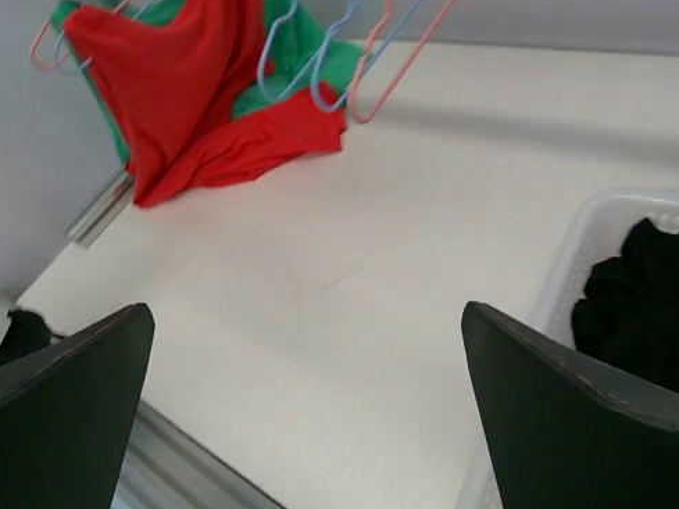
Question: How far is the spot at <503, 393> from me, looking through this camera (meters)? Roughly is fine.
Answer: 0.12 meters

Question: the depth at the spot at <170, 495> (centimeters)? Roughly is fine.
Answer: 56 centimeters

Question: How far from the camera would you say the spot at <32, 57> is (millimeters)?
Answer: 786 millimeters

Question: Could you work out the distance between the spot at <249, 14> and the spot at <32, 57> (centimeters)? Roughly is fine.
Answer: 34 centimeters

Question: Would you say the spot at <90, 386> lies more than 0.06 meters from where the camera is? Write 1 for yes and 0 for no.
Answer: 1

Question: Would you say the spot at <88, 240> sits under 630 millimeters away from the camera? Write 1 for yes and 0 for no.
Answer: 0

